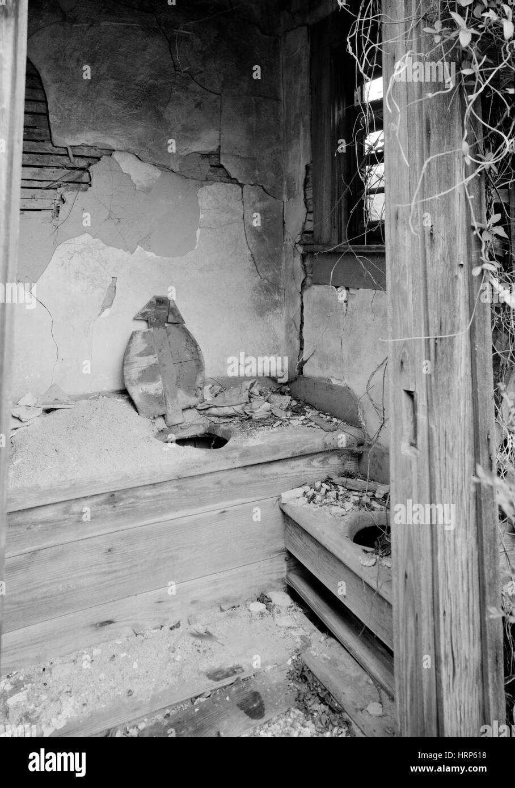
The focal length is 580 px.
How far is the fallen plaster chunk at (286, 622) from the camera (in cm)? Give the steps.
Endpoints: (274, 620), (297, 623)
Physical span ≈ 11.1 cm
Apparent span = sqrt((297 - 274)^2 + (623 - 620)^2) = 23 px
Distance from the camera = focal length * physical span / apparent span = 580 * 11.1 / 23 = 279.9 cm
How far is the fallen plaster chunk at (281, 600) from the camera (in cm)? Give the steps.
Endpoints: (266, 594), (292, 604)
Physical span ≈ 13.8 cm
Apparent span = sqrt((292 - 266)^2 + (604 - 594)^2) = 28 px
Distance from the camera = focal length * physical span / apparent span = 580 * 13.8 / 28 = 285.9 cm
